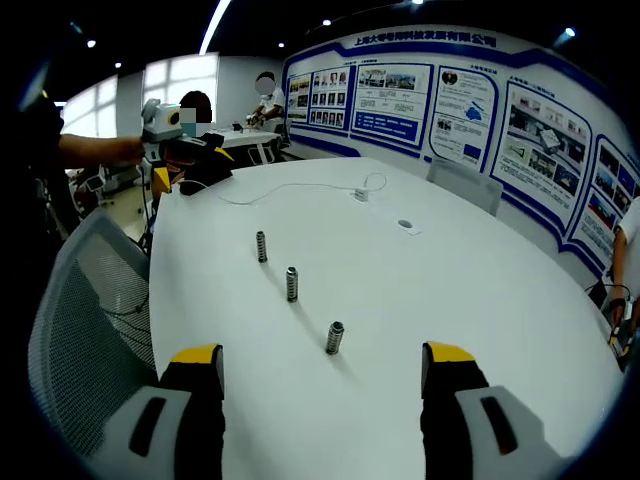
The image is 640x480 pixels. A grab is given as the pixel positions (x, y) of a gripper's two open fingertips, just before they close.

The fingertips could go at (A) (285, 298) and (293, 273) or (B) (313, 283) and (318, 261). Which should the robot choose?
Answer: A

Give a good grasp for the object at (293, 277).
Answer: [[272, 283], [312, 287]]

